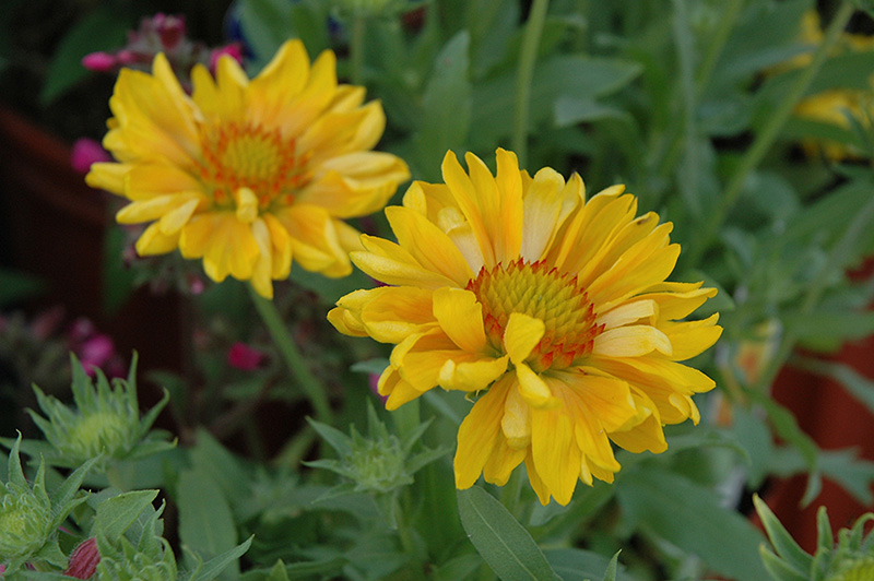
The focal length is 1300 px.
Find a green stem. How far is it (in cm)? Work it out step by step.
Location: (293, 356)
Endpoints: (250, 285), (331, 423)
Size in the image = sqrt((331 - 250)^2 + (423 - 285)^2) = 160 px
Physical size: about 4.2 cm
Depth = focal length * physical size / size in the image = 1300 * 4.2 / 160 = 34.1 cm
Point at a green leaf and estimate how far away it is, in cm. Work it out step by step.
Location: (445, 107)
Endpoints: (428, 179), (462, 31)
Size in the image = sqrt((462 - 428)^2 + (179 - 31)^2) = 152 px
Physical size: about 4.1 cm
Depth = focal length * physical size / size in the image = 1300 * 4.1 / 152 = 35.1 cm
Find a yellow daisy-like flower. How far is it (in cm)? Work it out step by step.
Location: (534, 320)
Endpoints: (387, 215), (698, 418)
Size in the image = sqrt((698 - 387)^2 + (418 - 215)^2) = 371 px
Physical size: about 7.1 cm
Depth = focal length * physical size / size in the image = 1300 * 7.1 / 371 = 24.9 cm
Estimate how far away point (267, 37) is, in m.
0.406
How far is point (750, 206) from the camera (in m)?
0.450
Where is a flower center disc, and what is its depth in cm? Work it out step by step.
Location: (539, 305)
Endpoints: (480, 272), (591, 344)
Size in the image = sqrt((591 - 480)^2 + (344 - 272)^2) = 132 px
Physical size: about 2.6 cm
Depth = focal length * physical size / size in the image = 1300 * 2.6 / 132 = 25.6 cm
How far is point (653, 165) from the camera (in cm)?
41.5
